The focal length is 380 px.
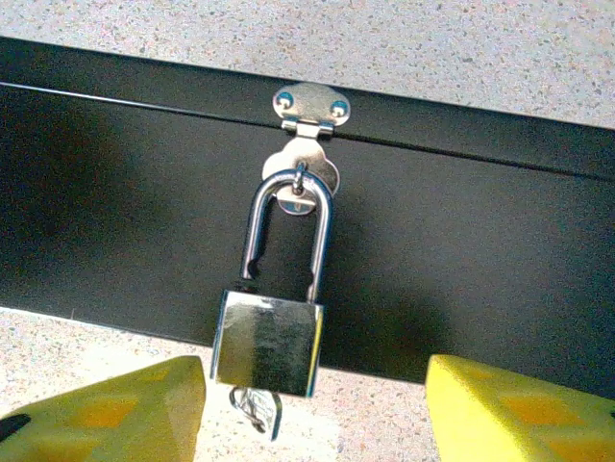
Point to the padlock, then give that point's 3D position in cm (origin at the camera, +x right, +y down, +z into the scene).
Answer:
[266,342], at (-1.1, 2.9, 10.1)

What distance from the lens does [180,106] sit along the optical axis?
113 millimetres

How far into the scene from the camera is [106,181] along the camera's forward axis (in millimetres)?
115

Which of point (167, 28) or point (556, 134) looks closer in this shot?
point (556, 134)

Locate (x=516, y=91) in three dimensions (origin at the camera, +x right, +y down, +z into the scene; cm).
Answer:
(15.9, -11.0, 28.6)

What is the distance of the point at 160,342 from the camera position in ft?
0.96

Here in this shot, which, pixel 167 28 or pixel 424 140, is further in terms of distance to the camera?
pixel 167 28

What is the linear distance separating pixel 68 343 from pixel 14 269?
0.709 ft

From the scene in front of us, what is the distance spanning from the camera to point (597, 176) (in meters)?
0.11

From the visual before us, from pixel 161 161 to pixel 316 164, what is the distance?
47mm

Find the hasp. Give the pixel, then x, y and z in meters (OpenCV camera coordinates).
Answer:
[308,108], at (0.000, -0.037, 0.110)

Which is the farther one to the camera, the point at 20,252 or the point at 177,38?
the point at 177,38

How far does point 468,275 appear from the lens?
4.45 inches

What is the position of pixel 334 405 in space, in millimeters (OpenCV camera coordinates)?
(20, 131, 287)

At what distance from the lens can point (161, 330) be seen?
0.12m

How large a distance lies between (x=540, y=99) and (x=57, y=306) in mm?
331

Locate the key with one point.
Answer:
[258, 410]

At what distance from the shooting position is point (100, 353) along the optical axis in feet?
0.97

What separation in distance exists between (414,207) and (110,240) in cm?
9.4

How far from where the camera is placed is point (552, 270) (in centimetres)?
11.2

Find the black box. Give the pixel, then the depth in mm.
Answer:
(115,202), 115 mm
